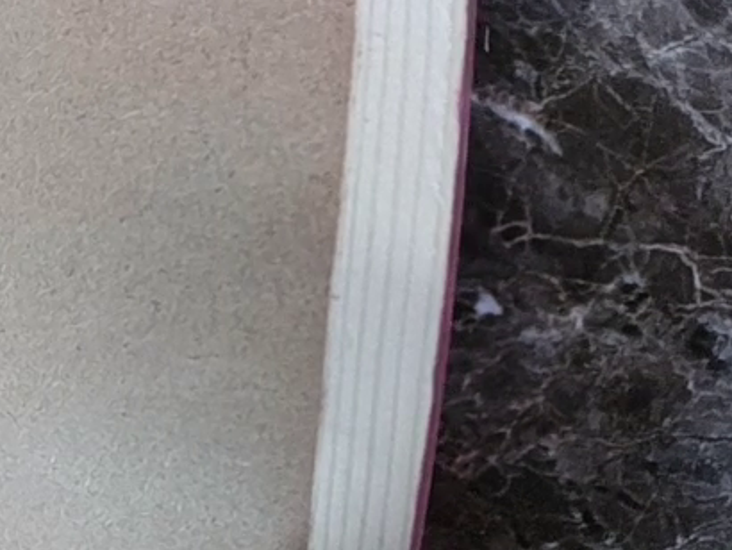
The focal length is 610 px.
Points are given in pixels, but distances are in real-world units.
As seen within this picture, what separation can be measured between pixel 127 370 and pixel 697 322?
0.092m

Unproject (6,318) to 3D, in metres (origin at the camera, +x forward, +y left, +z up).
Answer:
(0.101, 0.067, -0.007)

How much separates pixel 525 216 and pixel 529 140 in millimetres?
12

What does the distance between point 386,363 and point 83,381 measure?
54 millimetres

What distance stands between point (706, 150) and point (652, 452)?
0.155 ft

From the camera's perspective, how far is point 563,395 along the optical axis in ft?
0.292

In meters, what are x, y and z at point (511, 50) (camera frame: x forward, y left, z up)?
(0.089, -0.023, 0.035)

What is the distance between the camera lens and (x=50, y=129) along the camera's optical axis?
9.9cm

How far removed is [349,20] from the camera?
0.091 m

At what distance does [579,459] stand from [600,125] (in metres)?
0.051

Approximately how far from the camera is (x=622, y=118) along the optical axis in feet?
0.282

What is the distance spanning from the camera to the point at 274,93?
92 millimetres

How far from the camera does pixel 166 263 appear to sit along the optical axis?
96mm

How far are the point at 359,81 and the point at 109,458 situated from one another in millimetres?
76

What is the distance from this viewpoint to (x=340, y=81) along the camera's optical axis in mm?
91

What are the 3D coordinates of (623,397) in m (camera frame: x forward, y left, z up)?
(0.087, -0.040, -0.018)

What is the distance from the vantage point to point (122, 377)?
9.7cm

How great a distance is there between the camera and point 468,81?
8.8cm
